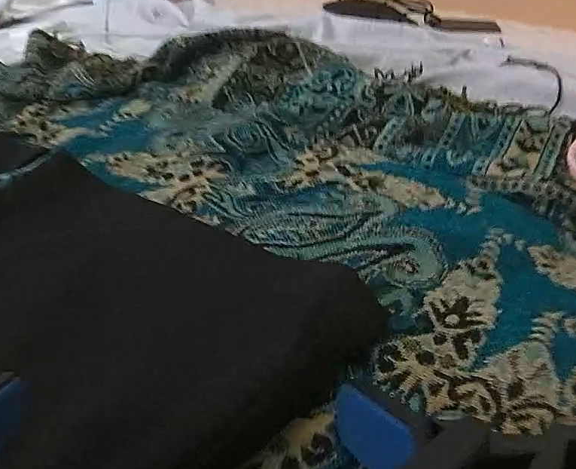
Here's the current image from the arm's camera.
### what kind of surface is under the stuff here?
A teal and beige paisley-patterned cloth, with white fabric behind it.

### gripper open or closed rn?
open

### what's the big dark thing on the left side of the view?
It's a piece of plain black fabric.

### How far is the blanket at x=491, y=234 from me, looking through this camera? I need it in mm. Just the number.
233

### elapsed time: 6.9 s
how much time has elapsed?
6.9 s have elapsed.

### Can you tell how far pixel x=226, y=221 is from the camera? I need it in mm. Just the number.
256

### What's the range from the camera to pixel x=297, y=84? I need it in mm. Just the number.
376

